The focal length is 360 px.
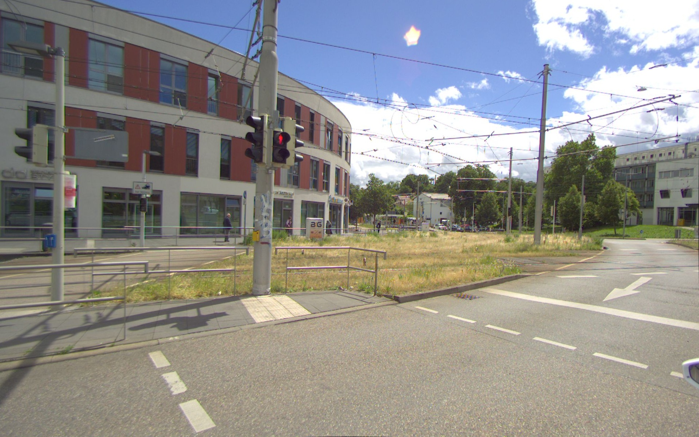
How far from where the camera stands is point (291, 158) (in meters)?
6.60

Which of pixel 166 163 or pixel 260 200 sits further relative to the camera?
pixel 166 163

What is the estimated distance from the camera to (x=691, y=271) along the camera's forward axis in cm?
1124

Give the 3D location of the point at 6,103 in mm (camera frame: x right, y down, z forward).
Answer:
(-16830, -5465, 17423)

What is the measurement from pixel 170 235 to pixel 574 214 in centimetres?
6988

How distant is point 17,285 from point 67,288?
126cm

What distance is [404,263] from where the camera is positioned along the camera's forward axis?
12.0 metres

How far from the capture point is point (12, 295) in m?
6.88

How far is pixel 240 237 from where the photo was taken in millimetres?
23532

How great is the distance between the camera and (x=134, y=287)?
7.12 meters

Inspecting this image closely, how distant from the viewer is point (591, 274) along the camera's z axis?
1032 cm

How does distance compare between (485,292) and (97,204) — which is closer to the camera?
(485,292)

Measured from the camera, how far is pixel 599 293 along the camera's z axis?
300 inches

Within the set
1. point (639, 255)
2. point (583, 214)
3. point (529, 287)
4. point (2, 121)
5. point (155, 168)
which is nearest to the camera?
point (529, 287)

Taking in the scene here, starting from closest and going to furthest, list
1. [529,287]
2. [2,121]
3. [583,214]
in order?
[529,287]
[2,121]
[583,214]

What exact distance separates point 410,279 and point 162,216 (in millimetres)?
18819

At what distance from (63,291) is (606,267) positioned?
15222 mm

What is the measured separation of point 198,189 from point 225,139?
3.91 metres

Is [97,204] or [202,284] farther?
[97,204]

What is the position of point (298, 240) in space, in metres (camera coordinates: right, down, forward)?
(-2.98, 1.05, 20.06)

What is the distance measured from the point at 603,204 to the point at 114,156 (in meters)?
71.5

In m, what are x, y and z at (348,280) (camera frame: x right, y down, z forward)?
(-0.07, 1.30, 8.21)

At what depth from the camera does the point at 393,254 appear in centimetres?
1420
